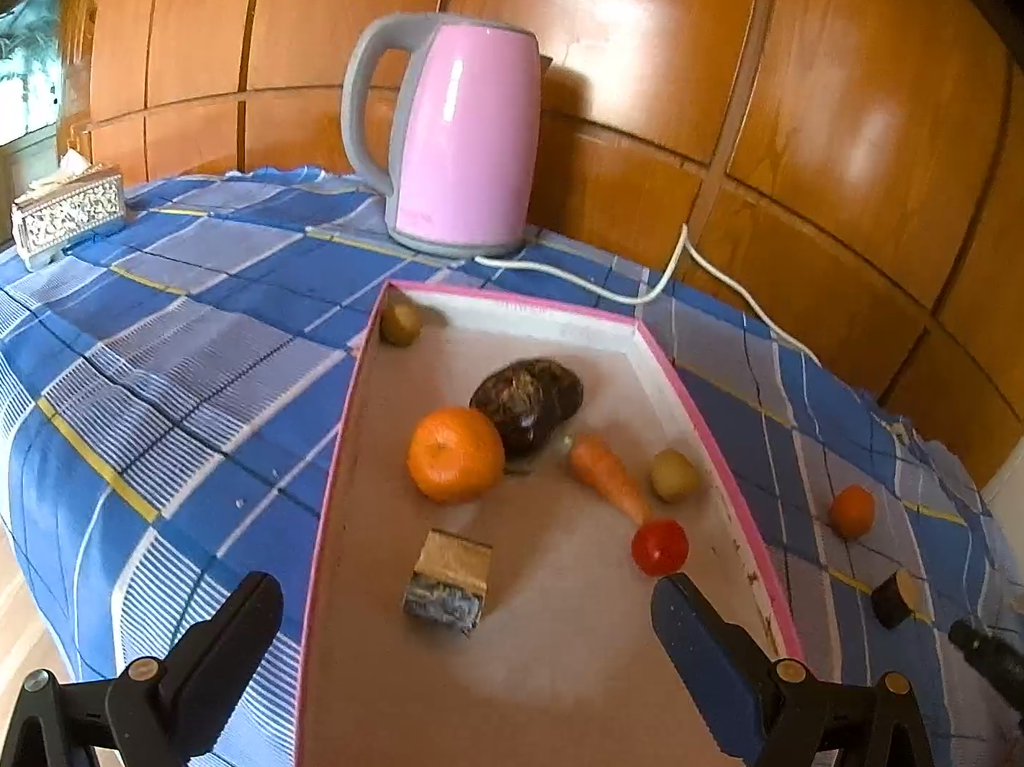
distance from the pink-rimmed shallow box at column 353, row 404 to the carrot at column 605, row 475 (centimetres) = 12.3
farther from lens, the carrot at column 605, row 475 or the cherry tomato at column 659, row 545 = carrot
farther target (the fish-slice toy at column 447, row 583, the dark purple fruit at column 528, row 397) = dark purple fruit
camera-nearest of the pink kettle at column 461, row 128 and the pink-rimmed shallow box at column 353, row 404 = pink-rimmed shallow box
the fish-slice toy at column 447, row 583 breadth (centimetres) = 2.5
